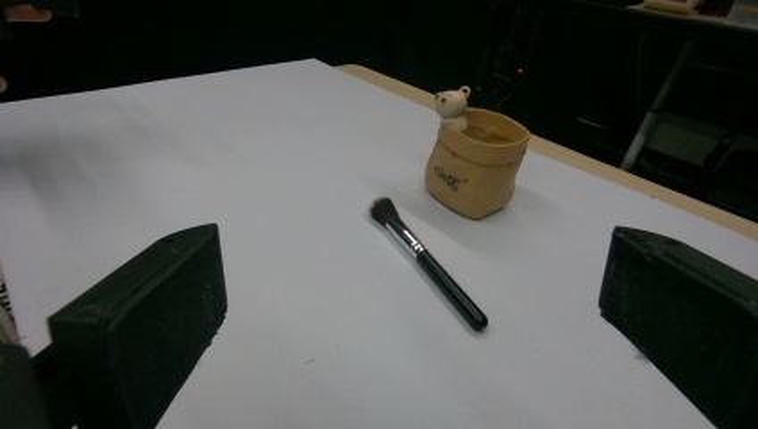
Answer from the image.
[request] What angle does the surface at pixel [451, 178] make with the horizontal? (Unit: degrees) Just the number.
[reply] 90
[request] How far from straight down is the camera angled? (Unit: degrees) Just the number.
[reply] 54
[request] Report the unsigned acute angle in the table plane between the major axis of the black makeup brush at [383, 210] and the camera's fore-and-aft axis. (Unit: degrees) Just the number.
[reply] 33
